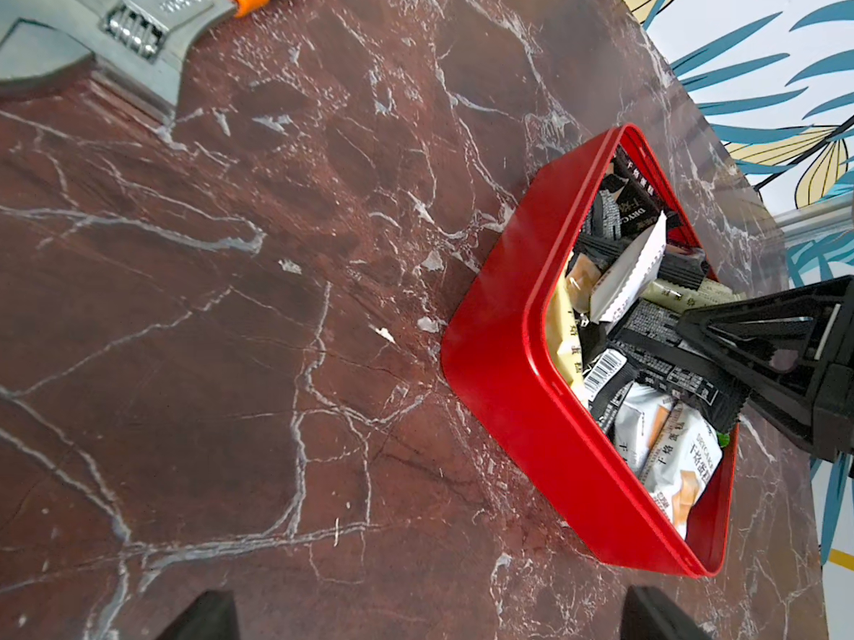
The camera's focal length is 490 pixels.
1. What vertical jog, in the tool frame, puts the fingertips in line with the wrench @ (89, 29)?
The gripper should go 3.9 inches up.
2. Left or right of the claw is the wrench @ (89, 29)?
The wrench @ (89, 29)? left.
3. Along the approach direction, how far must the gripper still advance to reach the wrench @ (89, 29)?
Approximately 4.4 inches.
